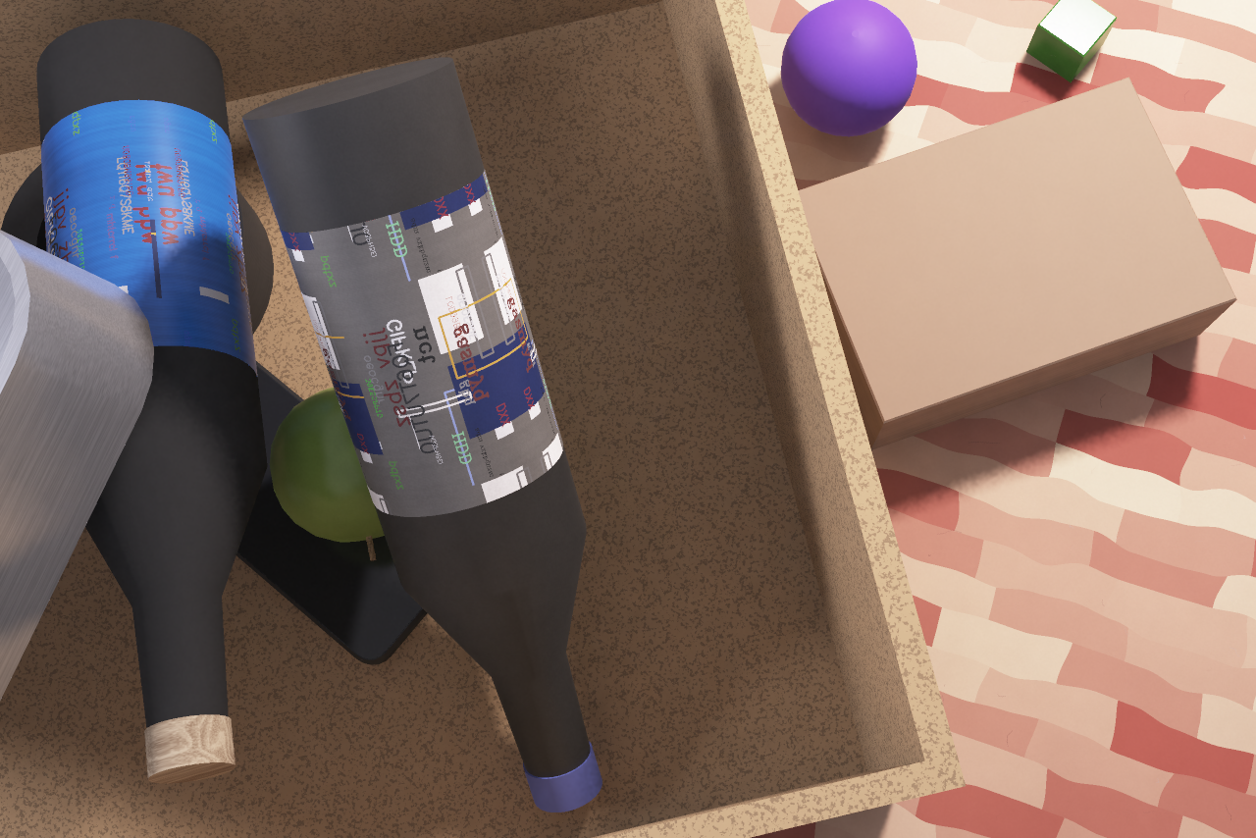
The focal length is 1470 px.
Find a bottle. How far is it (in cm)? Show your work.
Location: (440, 383)
Opposite edges: (362, 471), (554, 416)
Apparent size = sqrt((554 - 362)^2 + (471 - 416)^2) = 200 px
True size ≈ 7.4 cm
Depth = focal length * true size / apparent size = 1470 * 7.4 / 200 = 54.4 cm
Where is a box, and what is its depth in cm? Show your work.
Location: (1011, 261)
Opposite edges: (969, 132), (1057, 383)
Apparent size = sqrt((1057 - 969)^2 + (383 - 132)^2) = 266 px
True size ≈ 11.7 cm
Depth = focal length * true size / apparent size = 1470 * 11.7 / 266 = 64.7 cm
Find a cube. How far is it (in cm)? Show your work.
Location: (1071, 35)
Opposite edges: (1045, 16), (1095, 51)
Apparent size = sqrt((1095 - 1045)^2 + (51 - 16)^2) = 61 px
True size ≈ 2.9 cm
Depth = focal length * true size / apparent size = 1470 * 2.9 / 61 = 69.9 cm
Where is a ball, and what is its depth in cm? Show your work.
Location: (849, 67)
Opposite edges: (781, 68), (916, 68)
Apparent size = 916 - 781 = 135 px
True size ≈ 6.1 cm
Depth = focal length * true size / apparent size = 1470 * 6.1 / 135 = 66.4 cm
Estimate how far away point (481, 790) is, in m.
0.634
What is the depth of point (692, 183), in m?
0.701
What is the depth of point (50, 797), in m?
0.642
